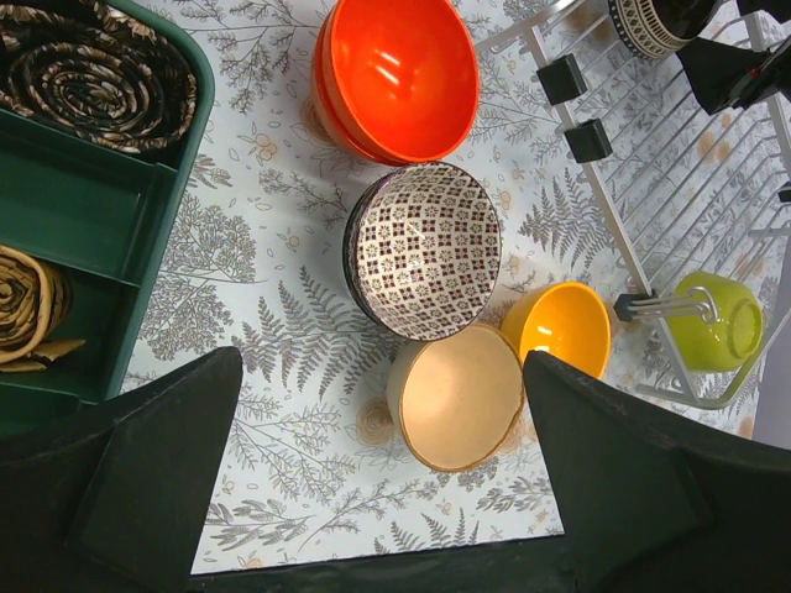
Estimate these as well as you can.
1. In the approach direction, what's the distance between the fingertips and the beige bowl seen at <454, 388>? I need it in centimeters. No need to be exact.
12 centimeters.
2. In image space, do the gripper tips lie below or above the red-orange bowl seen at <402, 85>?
Below.
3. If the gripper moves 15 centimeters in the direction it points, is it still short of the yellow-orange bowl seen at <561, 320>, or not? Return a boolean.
True
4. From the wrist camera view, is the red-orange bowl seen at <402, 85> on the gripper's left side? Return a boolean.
False
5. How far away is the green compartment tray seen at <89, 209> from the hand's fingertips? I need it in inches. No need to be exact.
9 inches.
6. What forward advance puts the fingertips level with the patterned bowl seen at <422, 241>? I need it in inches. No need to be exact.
7 inches.
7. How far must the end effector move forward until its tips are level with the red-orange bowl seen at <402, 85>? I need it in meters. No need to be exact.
0.25 meters.
